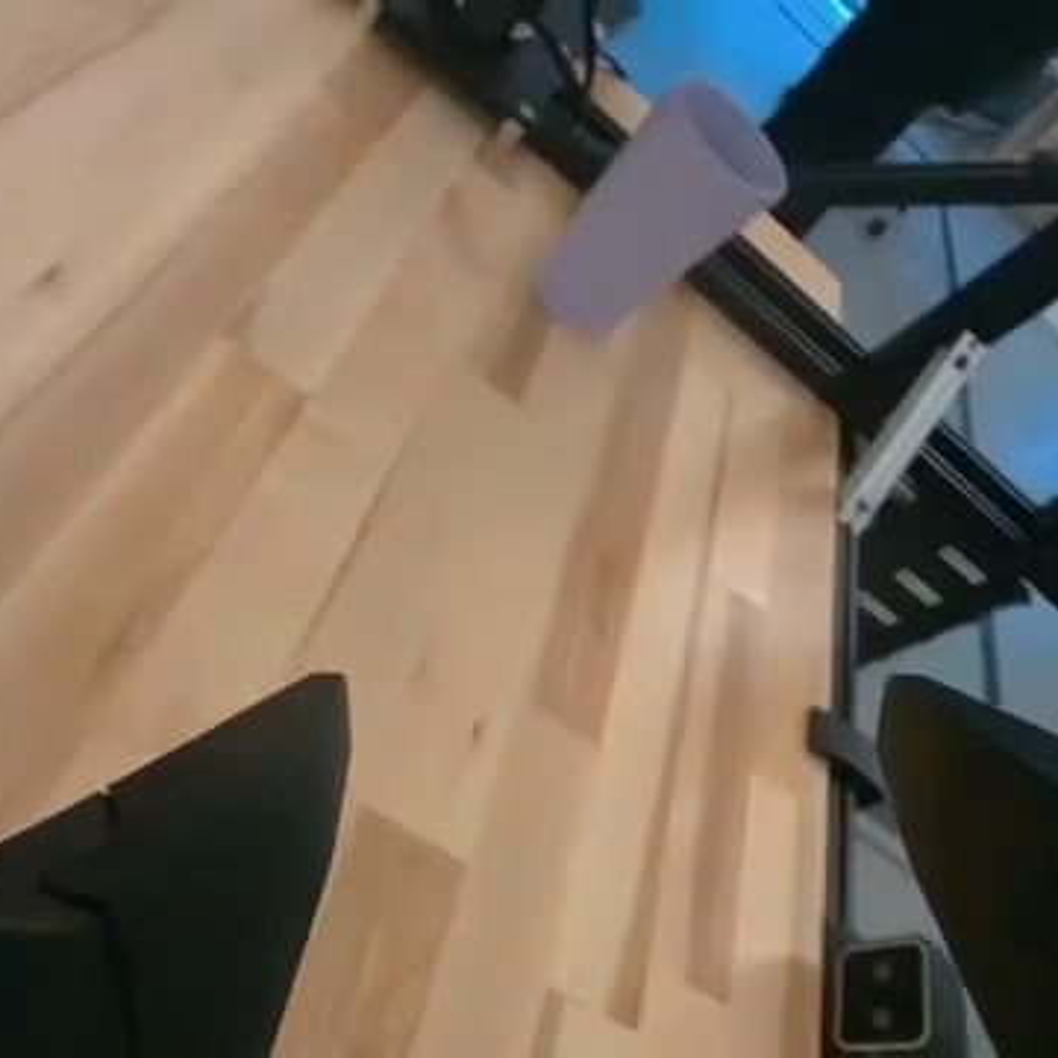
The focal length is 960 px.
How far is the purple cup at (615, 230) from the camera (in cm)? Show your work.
Real size ≈ 14.4 cm
Edges: (537, 291), (753, 123)
Size in the image = √((753 − 537)² + (291 − 123)²) = 274 px
Depth = focal length × real size / size in the image = 960 × 14.4 / 274 = 50.5 cm
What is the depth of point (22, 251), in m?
0.350
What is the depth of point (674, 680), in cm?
45.7
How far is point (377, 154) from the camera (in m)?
0.510
